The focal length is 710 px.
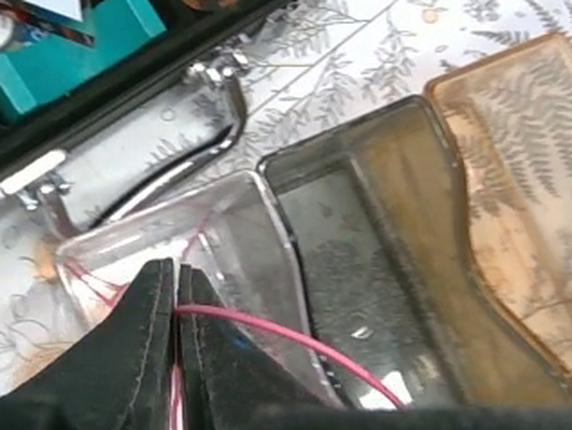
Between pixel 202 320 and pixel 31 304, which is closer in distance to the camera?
pixel 202 320

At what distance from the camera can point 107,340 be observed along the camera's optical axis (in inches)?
3.81

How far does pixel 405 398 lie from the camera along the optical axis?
0.34m

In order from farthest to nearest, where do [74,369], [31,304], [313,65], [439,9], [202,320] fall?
[439,9], [313,65], [31,304], [202,320], [74,369]

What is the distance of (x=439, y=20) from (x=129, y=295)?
1.021ft

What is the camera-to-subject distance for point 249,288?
1.043 feet

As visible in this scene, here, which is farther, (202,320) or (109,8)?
(109,8)

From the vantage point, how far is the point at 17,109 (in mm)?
258

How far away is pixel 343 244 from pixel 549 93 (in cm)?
15.2

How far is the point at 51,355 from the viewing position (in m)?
0.28

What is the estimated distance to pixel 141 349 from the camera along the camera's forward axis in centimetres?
9.4

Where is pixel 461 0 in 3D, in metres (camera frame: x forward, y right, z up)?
(0.395, 0.093, 0.115)

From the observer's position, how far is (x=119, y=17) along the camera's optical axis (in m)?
0.29

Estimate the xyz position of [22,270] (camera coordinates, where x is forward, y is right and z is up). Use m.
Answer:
(0.284, -0.110, -0.023)

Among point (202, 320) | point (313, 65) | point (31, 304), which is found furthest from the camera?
point (313, 65)

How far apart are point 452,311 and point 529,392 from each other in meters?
0.05

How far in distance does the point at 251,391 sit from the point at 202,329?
0.02 m

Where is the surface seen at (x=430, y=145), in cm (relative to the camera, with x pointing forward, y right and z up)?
(29.8, 5.7, 2.8)

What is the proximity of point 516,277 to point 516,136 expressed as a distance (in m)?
0.07

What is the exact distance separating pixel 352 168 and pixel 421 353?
9.2 cm

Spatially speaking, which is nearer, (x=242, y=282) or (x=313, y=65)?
(x=242, y=282)

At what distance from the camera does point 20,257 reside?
11.19 inches

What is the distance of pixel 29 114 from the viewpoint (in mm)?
266
